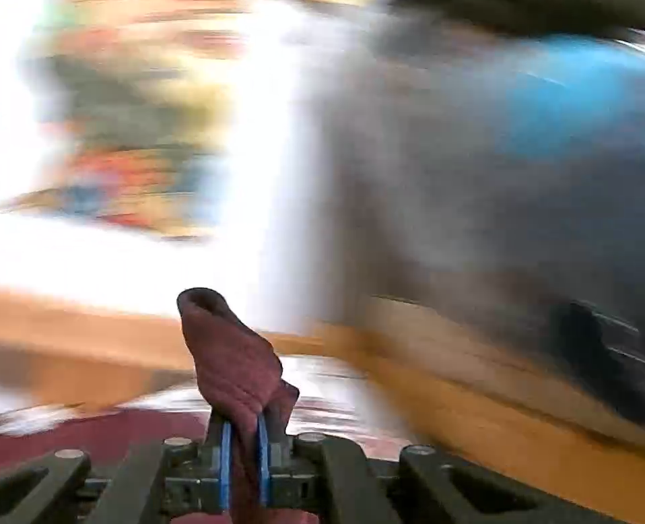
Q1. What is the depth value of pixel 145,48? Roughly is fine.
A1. Looking through the camera, pixel 145,48 is about 53 centimeters away.

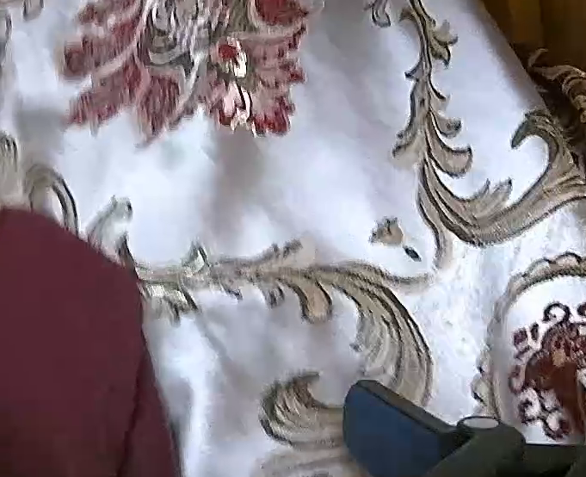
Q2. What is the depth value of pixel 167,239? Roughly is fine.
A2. Looking through the camera, pixel 167,239 is about 26 centimeters away.

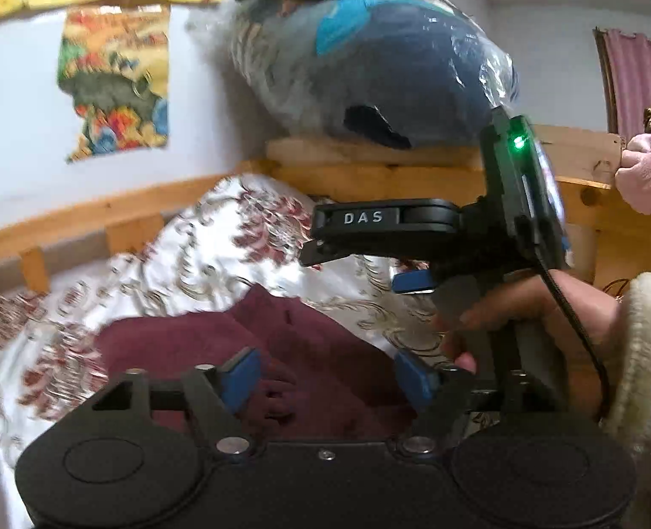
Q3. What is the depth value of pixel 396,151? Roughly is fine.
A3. Looking through the camera, pixel 396,151 is about 47 centimeters away.

